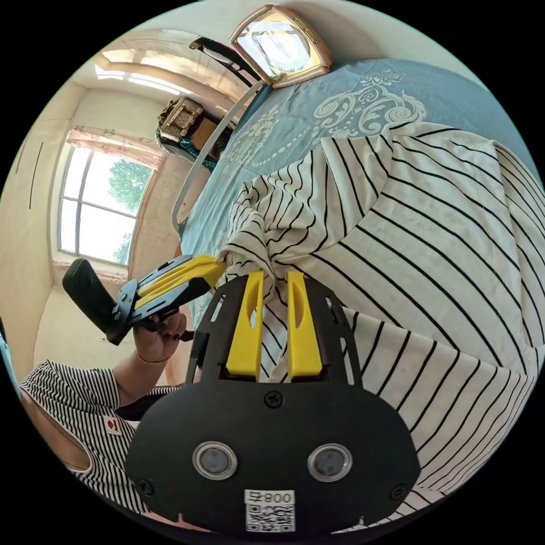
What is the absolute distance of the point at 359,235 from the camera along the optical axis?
147mm

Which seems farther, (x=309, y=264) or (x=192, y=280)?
(x=309, y=264)

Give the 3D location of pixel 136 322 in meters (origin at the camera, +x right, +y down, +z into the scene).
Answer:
(-0.143, 0.048, 0.128)

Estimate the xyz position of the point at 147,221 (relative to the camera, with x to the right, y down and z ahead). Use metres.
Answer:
(-2.311, -1.026, 2.318)

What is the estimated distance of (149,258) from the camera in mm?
2773

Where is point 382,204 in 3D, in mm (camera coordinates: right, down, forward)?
(115, -75, 132)

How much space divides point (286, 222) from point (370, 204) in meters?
0.106

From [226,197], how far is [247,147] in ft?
0.649

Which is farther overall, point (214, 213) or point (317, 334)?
point (214, 213)

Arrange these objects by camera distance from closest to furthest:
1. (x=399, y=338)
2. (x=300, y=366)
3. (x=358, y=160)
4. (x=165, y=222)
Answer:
(x=300, y=366) → (x=399, y=338) → (x=358, y=160) → (x=165, y=222)

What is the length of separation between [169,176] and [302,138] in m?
2.858

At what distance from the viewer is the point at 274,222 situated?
0.224 metres

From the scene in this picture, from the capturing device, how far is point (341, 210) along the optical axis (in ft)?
0.538

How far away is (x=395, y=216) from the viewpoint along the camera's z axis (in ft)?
0.400

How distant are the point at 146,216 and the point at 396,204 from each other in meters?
3.385

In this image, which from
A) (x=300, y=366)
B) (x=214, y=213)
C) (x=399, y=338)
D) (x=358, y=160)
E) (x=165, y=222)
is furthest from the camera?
(x=165, y=222)

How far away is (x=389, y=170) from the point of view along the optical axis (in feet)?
0.416

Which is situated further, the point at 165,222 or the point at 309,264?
the point at 165,222

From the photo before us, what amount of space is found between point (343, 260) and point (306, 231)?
0.194ft

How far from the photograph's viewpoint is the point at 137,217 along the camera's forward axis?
217.1 cm

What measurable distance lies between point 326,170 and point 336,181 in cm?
3.1

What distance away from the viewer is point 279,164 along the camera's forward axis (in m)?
0.278

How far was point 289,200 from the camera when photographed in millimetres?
223
